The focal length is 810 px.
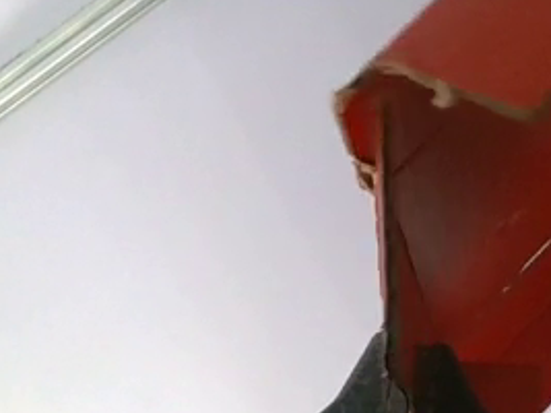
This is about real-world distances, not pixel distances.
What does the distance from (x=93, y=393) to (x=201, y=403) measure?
12.5cm

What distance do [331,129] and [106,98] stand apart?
24.4cm

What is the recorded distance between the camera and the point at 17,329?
94.0 centimetres

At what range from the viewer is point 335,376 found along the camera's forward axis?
0.806 meters

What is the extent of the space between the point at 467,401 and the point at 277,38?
73.3cm

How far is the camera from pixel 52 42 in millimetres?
879

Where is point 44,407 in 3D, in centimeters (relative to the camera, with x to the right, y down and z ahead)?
(-24.9, 22.2, 93.3)

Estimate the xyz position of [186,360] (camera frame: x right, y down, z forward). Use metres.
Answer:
(-0.090, 0.161, 0.866)

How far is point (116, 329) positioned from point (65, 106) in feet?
0.784

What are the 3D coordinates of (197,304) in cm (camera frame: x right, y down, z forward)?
(-7.8, 10.2, 85.8)

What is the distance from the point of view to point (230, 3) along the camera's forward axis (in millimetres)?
827

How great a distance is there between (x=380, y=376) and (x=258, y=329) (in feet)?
2.381

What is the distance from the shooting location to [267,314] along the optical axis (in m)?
0.830

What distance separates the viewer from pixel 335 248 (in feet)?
2.622

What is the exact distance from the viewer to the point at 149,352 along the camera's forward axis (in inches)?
34.70

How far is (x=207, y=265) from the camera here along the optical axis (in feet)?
2.794

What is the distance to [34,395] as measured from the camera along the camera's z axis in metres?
0.937
